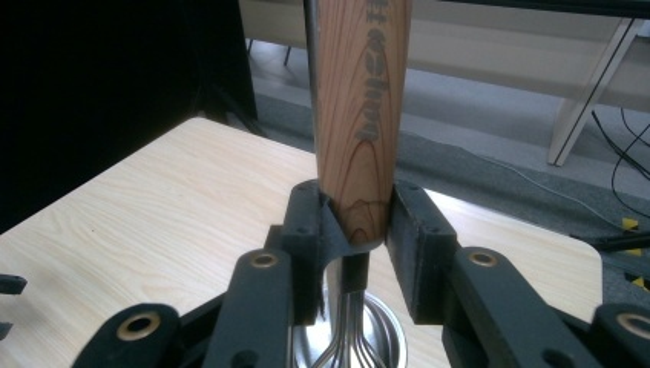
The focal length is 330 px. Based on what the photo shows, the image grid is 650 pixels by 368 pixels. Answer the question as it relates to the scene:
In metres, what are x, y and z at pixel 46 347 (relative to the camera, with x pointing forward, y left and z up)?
(0.389, 0.325, -0.191)

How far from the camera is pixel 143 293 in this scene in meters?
0.433

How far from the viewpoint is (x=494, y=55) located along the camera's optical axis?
4.722 feet

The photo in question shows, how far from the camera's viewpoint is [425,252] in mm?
75

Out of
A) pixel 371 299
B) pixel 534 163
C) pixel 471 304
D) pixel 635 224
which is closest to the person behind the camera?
pixel 471 304

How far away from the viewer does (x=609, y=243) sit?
1183 millimetres

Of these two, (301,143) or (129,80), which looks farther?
(301,143)

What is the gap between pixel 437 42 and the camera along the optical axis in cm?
150.1

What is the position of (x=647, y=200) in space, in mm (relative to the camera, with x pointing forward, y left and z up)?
(1437, -1407, -66)

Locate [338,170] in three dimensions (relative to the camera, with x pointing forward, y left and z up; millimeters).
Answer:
(93, -4, 4)

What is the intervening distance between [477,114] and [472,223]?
1668mm

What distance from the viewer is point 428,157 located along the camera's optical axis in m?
1.685

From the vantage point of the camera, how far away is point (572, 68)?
1.352 m

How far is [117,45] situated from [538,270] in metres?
1.312

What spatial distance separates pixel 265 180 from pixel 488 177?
4.319ft

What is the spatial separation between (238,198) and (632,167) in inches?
75.71

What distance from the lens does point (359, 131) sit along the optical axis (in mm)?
88

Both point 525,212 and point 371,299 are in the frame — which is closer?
point 371,299

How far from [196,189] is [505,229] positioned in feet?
1.636

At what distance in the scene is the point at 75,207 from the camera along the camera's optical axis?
1.805ft

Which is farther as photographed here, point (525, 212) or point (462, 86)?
point (462, 86)

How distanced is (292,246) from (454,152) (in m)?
1.773

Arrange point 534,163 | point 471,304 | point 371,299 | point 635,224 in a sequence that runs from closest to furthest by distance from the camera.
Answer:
point 471,304 < point 371,299 < point 635,224 < point 534,163
